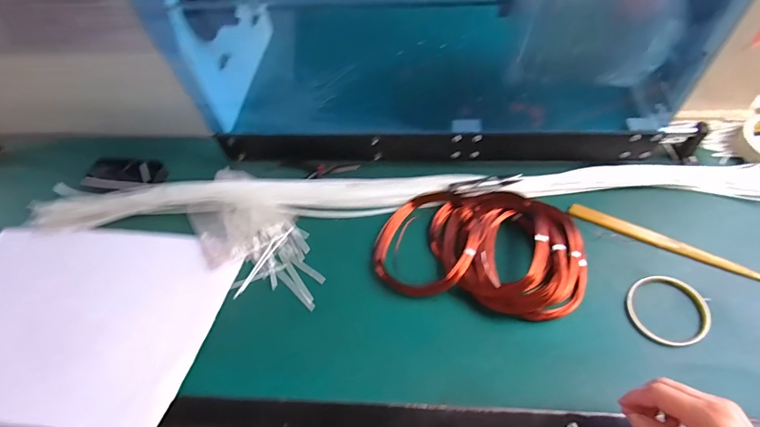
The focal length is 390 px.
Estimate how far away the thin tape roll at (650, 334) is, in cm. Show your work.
Edge pixels: (625, 311), (710, 311)
Physical size ≈ 9.5 cm
Size in pixels = 710 − 625 = 85 px
Distance from the camera = focal length × physical size ÷ size in pixels = 390 × 9.5 ÷ 85 = 43.6 cm
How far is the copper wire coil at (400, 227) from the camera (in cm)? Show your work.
Edge pixels: (374, 244), (478, 244)
Physical size ≈ 13.1 cm
Size in pixels = 478 − 374 = 104 px
Distance from the camera = focal length × physical size ÷ size in pixels = 390 × 13.1 ÷ 104 = 49.1 cm
